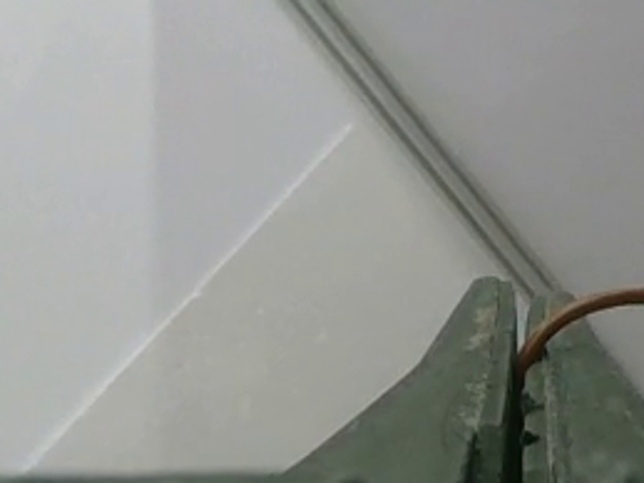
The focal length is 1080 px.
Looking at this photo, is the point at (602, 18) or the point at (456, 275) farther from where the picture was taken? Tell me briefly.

The point at (456, 275) is further.

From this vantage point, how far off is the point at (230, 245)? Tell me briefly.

Around 37.0 inches.

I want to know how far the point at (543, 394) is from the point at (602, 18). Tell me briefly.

Close to 34.1 inches.

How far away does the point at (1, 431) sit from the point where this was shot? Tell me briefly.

It's about 31.2 inches away.

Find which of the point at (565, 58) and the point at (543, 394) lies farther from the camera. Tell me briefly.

The point at (565, 58), I'd say.

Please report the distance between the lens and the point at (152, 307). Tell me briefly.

It's about 34.8 inches away.

